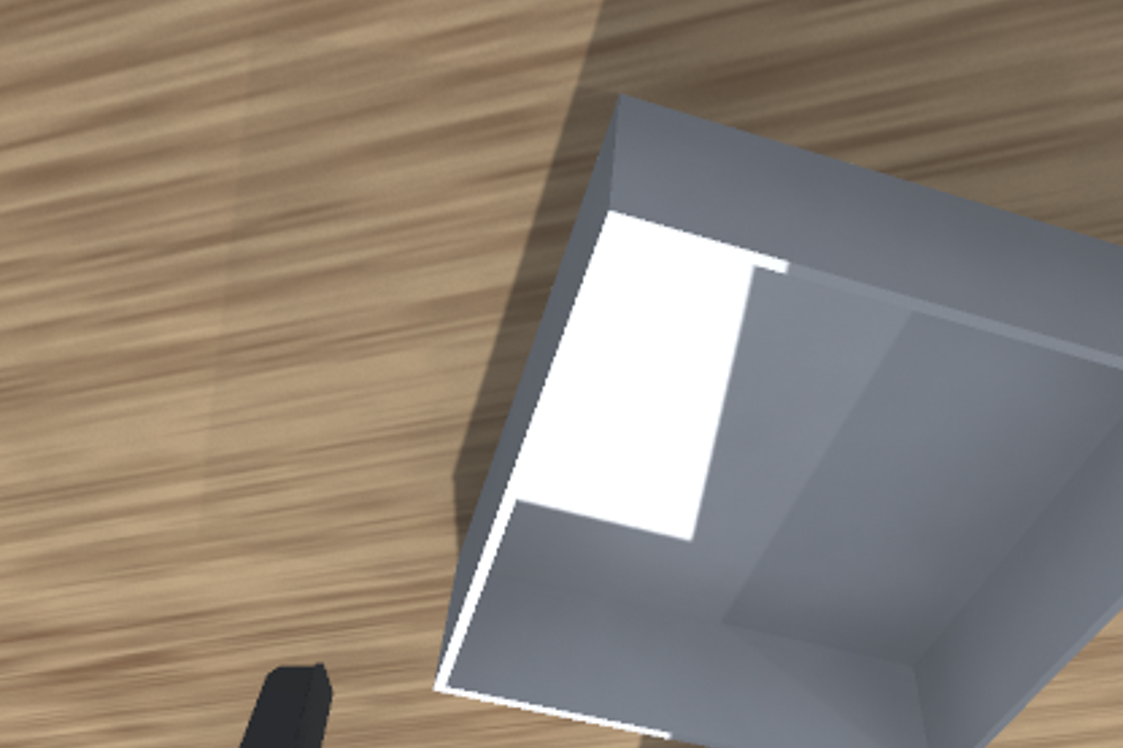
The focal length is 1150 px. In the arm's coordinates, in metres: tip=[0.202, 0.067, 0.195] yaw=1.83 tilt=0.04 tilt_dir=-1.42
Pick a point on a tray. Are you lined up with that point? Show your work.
Tray: pixel (840, 457)
Spot straight below the gripper: (747, 115)
Error right in the picture ~ 0.026 m
Error up in the picture ~ -0.093 m
Picture right, in the arm's axes = (cos(yaw), sin(yaw)) = (cos(1.83), sin(1.83)) = (-0.256, 0.967)
Picture up, in the arm's axes = (-sin(yaw), cos(yaw)) = (-0.967, -0.256)
Move = error right * picture right + error up * picture up = 0.026 * (-0.256, 0.967) + (-0.093) * (-0.967, -0.256) = (0.083, 0.049) m
Goal = tip + move = (0.202, 0.067) + (0.083, 0.049) = (0.285, 0.116) m
Distance to move = sqrt(0.083**2 + 0.049**2) = 0.096 m
Lined up (within 0.02 m)? 0.096 >= 0.02, so no
